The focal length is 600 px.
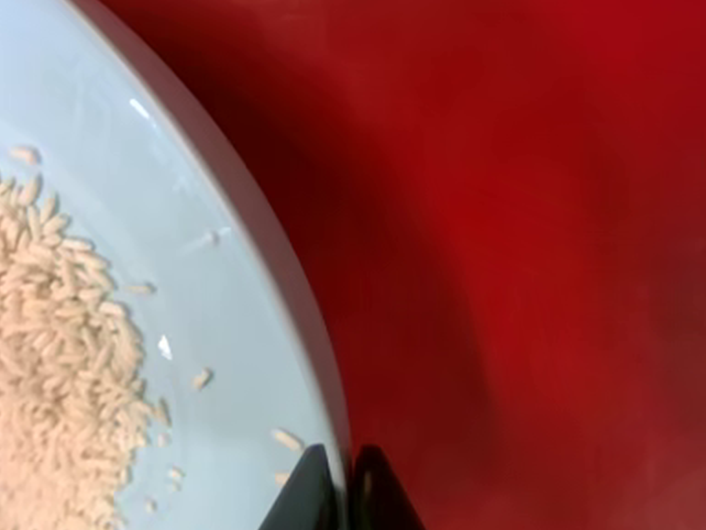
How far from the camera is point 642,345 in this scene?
11.7 cm

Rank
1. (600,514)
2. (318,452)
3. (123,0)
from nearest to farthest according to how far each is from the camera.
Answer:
(318,452) → (123,0) → (600,514)

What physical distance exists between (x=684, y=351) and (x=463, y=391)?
44 millimetres

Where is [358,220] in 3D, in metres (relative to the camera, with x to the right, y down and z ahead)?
(0.001, -0.009, 0.117)

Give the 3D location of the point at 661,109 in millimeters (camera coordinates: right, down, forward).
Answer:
(51, -26, 99)

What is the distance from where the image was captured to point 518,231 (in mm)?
112

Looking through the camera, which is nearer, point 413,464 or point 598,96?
point 598,96

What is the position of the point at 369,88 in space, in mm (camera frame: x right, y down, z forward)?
(3, -31, 106)

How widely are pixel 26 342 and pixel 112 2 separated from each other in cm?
6.6

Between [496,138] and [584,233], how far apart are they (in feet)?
0.080

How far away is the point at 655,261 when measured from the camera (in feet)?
0.360

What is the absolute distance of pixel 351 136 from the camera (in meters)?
0.110

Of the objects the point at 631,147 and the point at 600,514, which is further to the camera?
the point at 600,514

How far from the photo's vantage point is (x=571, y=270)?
11.3 cm

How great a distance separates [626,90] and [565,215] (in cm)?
2.3

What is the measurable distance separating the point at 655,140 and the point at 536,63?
0.024m

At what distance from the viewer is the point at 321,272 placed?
12.3cm

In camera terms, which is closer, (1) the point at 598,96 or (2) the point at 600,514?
(1) the point at 598,96

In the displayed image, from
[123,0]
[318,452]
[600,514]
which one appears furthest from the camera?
[600,514]

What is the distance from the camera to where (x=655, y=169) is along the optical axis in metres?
0.103

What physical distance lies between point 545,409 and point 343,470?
58 millimetres

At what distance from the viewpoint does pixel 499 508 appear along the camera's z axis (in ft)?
0.459

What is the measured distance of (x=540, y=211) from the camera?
110 millimetres
